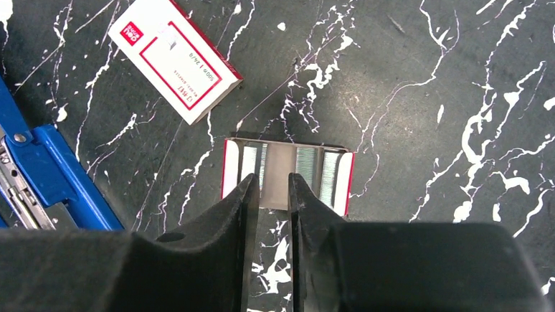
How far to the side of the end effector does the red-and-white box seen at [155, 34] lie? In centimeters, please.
left by 6.4 cm
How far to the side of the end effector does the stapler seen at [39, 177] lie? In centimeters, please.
left by 13.2 cm
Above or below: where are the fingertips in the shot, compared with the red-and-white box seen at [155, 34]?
below
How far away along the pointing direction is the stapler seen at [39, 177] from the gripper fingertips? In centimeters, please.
~1.6 cm
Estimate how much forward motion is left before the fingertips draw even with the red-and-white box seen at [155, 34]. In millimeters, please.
~73 mm
